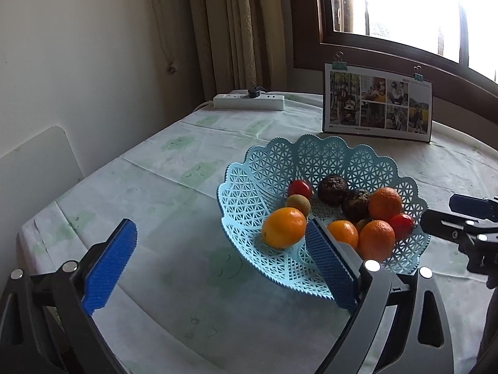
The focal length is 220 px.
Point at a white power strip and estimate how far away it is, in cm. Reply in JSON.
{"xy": [250, 101], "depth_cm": 53.4}
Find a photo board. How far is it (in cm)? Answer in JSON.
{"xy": [376, 103], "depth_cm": 34.9}
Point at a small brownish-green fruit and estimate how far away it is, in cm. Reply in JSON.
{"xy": [298, 205], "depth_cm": 20.9}
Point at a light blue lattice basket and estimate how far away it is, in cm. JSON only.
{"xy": [257, 177], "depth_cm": 24.9}
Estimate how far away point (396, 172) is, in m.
0.191
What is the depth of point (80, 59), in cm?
49.8
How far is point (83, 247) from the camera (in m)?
0.208
